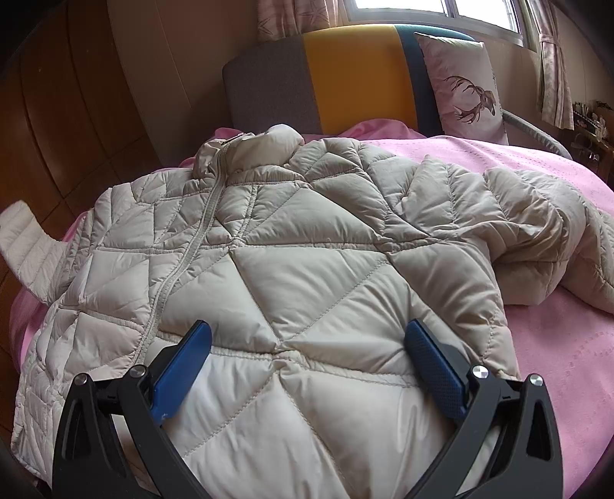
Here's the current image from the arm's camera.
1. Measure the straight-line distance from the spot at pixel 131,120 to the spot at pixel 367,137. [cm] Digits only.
146.2
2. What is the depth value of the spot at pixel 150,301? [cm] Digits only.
14.1
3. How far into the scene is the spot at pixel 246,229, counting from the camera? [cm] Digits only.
17.4
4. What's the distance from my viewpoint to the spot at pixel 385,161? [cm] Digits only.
18.9
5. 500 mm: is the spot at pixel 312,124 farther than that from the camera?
Yes.
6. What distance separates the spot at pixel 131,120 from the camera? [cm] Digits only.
105.1
